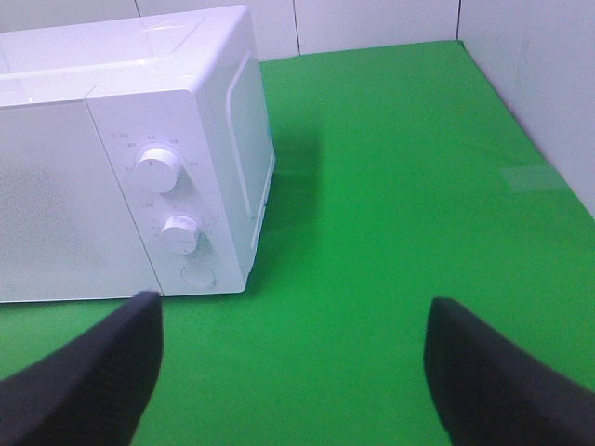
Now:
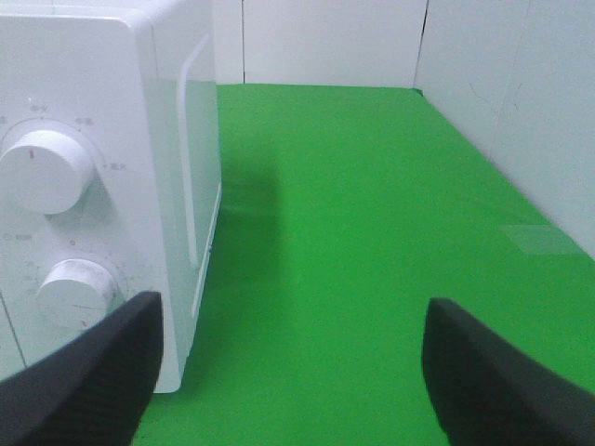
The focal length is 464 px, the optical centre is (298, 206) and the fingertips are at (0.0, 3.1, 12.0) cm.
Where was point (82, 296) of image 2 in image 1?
[182, 236]
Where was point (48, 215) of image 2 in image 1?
[161, 193]
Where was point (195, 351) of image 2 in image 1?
[255, 269]
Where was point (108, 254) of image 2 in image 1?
[194, 211]
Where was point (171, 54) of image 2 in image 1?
[218, 90]
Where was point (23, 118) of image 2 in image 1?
[144, 143]
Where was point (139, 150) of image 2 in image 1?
[203, 154]
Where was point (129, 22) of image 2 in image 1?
[191, 89]
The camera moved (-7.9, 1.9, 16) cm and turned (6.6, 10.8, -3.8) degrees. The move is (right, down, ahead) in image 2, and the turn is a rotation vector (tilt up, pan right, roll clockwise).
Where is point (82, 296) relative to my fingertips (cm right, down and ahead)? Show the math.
Same point in image 1: (182, 236)
Lens distortion: small, but the point shifts too little to triangulate reliably
Estimated depth ~ 24.6 cm
Right of the camera ~ -11.3 cm
Down from the camera ~ 4.7 cm
Offset = (right, down, depth) - fingertips = (-11.3, 4.7, 24.6) - (0.0, 3.1, 12.0) = (-11.3, 1.6, 12.6) cm
Would the fingertips close on that exact spot? no
